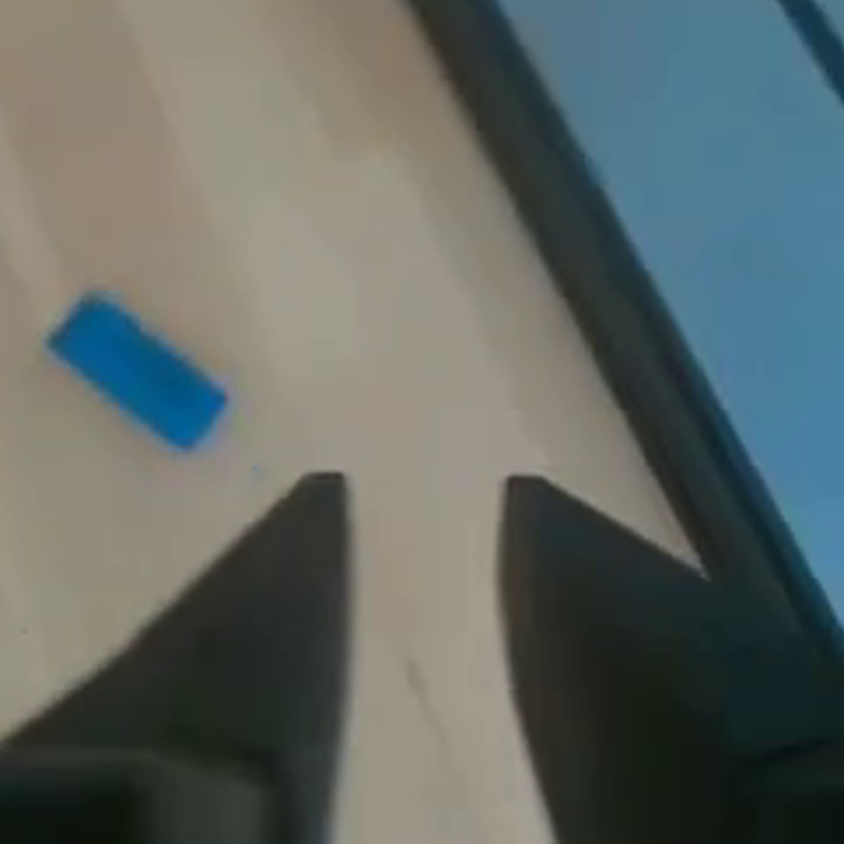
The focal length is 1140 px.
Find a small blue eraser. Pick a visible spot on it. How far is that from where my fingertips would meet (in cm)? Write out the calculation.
Where the fingertips would meet: pixel (414, 563), depth ≈ 10.9 cm
Small blue eraser: pixel (124, 362), depth ≈ 31.8 cm
Forward = object depth - fingertip depth = 31.8 - 10.9 = 20.9 cm
Right of the fingertips ≈ -6.1 cm
Down from the fingertips ≈ -2.1 cm
Distance = √(forward² + right² + down²) = √(20.9² + (-6.1)² + (-2.1)²) = 21.9 cm
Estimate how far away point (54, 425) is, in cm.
31.0
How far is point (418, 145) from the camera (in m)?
0.38
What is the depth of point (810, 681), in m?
0.07
